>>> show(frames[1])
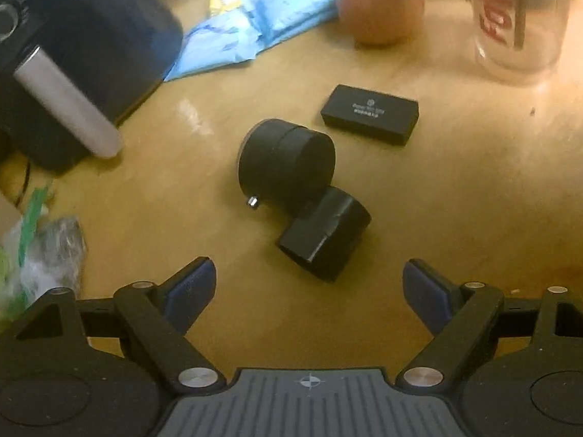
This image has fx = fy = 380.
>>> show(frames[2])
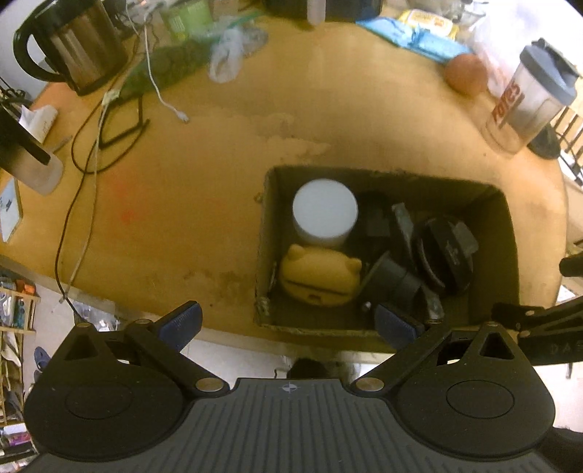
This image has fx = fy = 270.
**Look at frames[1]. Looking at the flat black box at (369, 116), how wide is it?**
approx. 34 millimeters

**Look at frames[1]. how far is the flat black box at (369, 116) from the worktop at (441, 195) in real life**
approx. 76 millimeters

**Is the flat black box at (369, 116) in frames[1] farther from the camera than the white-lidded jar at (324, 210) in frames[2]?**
yes

